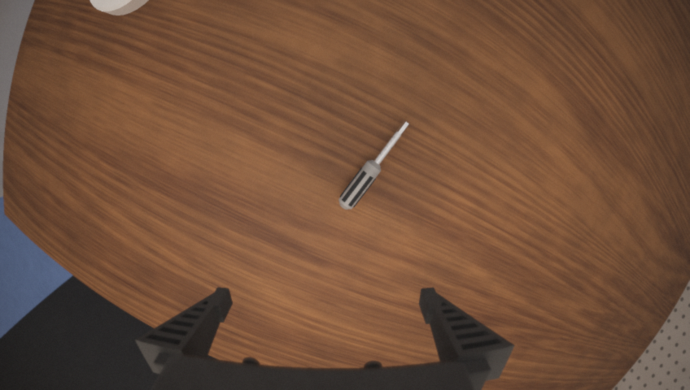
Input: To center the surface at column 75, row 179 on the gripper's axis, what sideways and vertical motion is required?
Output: 0.267 m left; 0.031 m up
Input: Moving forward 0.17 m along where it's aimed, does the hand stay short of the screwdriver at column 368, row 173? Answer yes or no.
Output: No
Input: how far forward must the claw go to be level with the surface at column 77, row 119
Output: 0.110 m
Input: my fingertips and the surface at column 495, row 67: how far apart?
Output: 0.214 m
